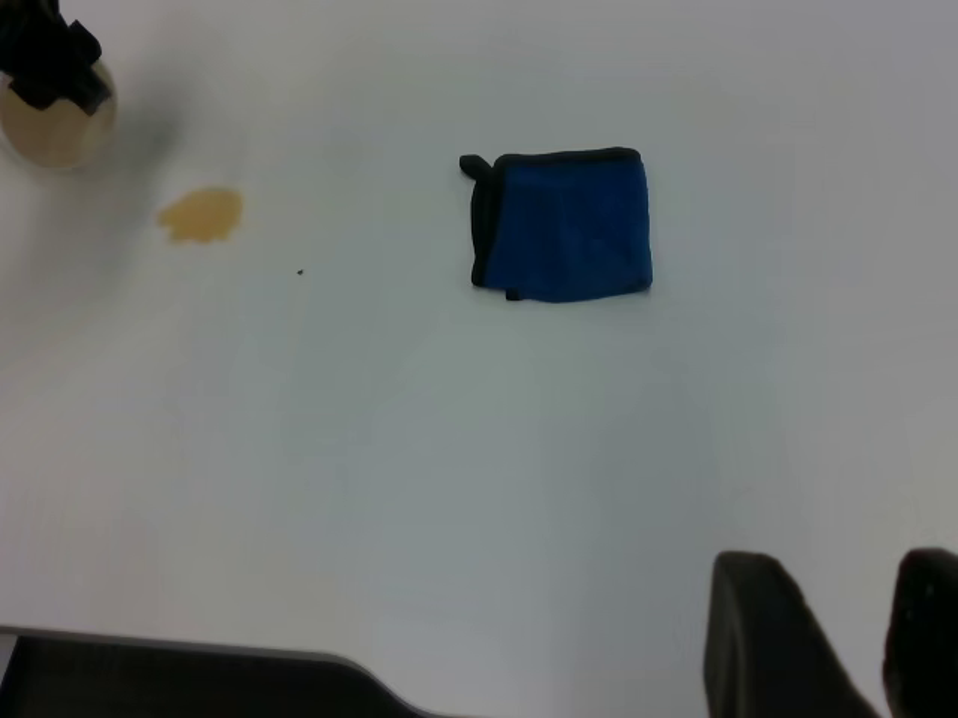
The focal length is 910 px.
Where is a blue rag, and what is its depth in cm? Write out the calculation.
Pixel: (568, 223)
Edge pixels: (472, 231), (648, 221)
Apparent size = sqrt((648 - 472)^2 + (231 - 221)^2) = 176 px
Physical size: about 11.4 cm
Depth = focal length * physical size / apparent size = 910 * 11.4 / 176 = 58.9 cm
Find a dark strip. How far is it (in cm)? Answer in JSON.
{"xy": [180, 675], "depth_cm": 47.5}
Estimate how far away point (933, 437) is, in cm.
51.8
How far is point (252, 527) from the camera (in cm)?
50.8
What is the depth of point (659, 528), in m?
0.50
